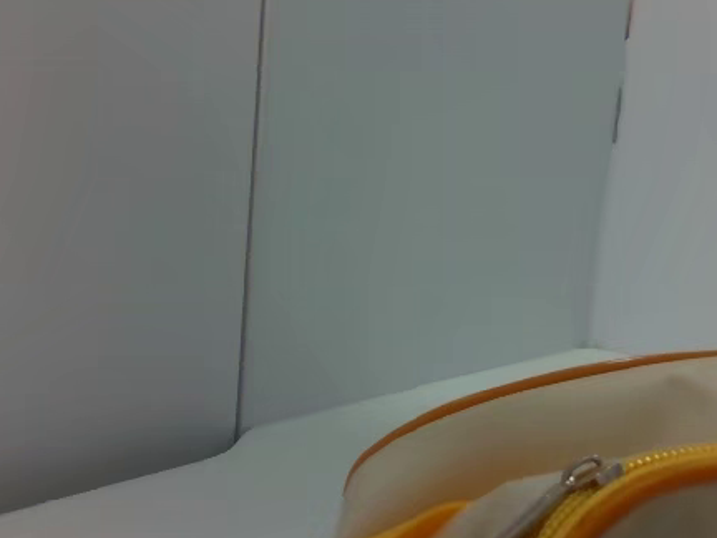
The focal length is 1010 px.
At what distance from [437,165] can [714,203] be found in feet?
0.855

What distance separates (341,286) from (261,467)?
0.138 meters

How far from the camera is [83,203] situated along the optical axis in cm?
45.8

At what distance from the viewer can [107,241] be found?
0.471 m

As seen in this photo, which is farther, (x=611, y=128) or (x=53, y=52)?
(x=611, y=128)

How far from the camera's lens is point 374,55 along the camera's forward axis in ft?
1.968

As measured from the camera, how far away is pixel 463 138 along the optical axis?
683 millimetres

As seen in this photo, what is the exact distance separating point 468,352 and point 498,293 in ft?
0.173

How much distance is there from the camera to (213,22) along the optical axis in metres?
0.502

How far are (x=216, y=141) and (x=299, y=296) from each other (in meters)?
0.112

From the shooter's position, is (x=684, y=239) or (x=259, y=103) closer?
(x=259, y=103)

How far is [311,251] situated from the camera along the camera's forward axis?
1.914ft

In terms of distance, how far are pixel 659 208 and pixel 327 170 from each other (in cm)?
35.5

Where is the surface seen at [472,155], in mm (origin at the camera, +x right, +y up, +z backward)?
(77, 77, -693)

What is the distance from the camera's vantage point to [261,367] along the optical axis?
566 mm

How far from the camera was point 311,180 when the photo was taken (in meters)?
0.574

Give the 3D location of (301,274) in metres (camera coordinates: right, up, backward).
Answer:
(-0.033, -0.003, -0.580)

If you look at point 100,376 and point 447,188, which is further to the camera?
point 447,188

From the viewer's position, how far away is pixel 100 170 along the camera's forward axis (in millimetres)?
463

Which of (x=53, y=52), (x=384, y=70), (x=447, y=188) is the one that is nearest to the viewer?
(x=53, y=52)

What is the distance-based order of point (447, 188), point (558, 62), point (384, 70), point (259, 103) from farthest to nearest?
point (558, 62), point (447, 188), point (384, 70), point (259, 103)

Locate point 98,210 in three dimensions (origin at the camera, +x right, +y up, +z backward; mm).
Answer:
(-121, 28, -465)

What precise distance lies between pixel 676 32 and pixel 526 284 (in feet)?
0.762
